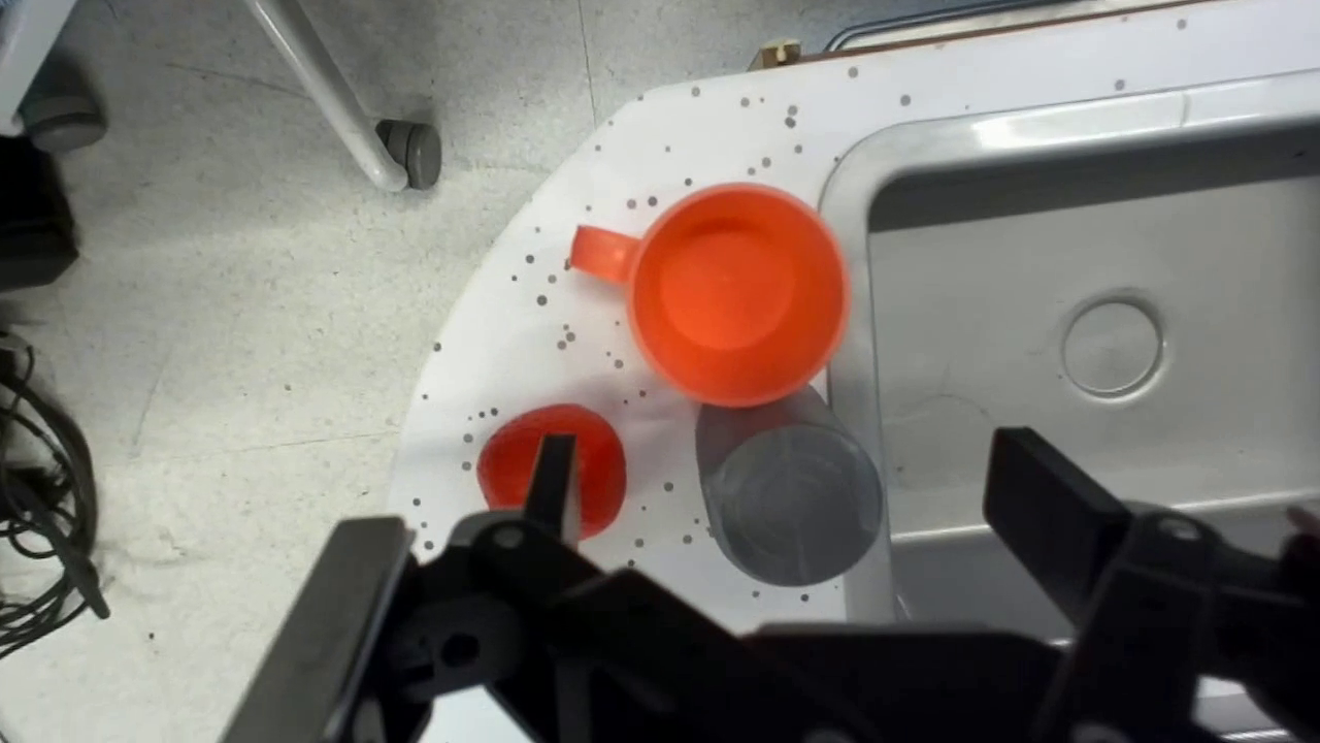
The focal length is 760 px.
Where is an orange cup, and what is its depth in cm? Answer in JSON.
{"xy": [737, 294], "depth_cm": 23.3}
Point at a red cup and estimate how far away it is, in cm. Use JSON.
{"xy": [507, 469], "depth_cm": 21.9}
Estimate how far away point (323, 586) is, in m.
0.095
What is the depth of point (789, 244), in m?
0.217
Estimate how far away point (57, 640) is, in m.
0.901
